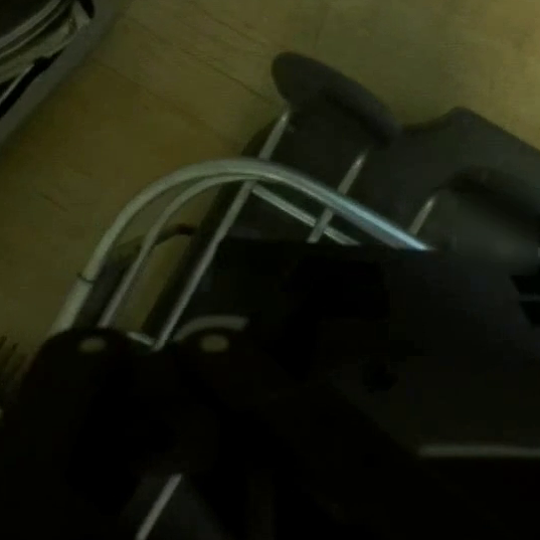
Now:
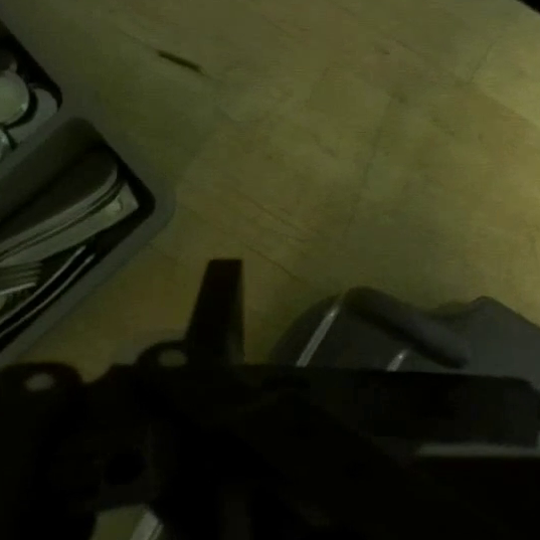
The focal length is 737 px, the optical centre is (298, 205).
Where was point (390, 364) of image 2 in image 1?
[346, 178]
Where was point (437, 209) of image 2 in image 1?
[412, 16]
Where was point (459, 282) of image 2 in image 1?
[436, 96]
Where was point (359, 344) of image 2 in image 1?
[309, 145]
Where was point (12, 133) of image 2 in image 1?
out of view
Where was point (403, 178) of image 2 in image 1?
out of view
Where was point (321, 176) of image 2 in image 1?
out of view
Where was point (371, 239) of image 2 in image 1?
[340, 53]
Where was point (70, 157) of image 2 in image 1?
out of view
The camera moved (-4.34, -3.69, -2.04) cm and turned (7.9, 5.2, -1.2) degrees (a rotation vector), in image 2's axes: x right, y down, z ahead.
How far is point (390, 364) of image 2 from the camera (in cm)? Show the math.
In image 1: (346, 178)
Lens distortion: small
Corrected for the turn = (346, 178) rotated by (-7.9, -5.2, 1.2) degrees = (278, 280)
Parallax in x = 278 - 390 = -112 px
Pixels from centre = 278 - 298 = -20 px
Depth = (focal length * move right - pixels from centre * move ahead) / parallax = (737 * (-4.34) - (-20) * (-2.04)) / (-112) = (-3198.58 - 40.8) / (-112) = -3239.38 / (-112) = 28.9 cm
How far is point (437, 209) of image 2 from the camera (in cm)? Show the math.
In image 1: (412, 16)
Lens distortion: small
Corrected for the turn = (412, 16) rotated by (-7.9, -5.2, 1.2) degrees = (345, 124)
Parallax in x = 345 - 437 = -92 px
Pixels from centre = 345 - 298 = 47 px
Depth = (focal length * move right - pixels from centre * move ahead) / parallax = (737 * (-4.34) - 47 * (-2.04)) / (-92) = (-3198.58 - (-95.88)) / (-92) = -3102.7 / (-92) = 33.7 cm
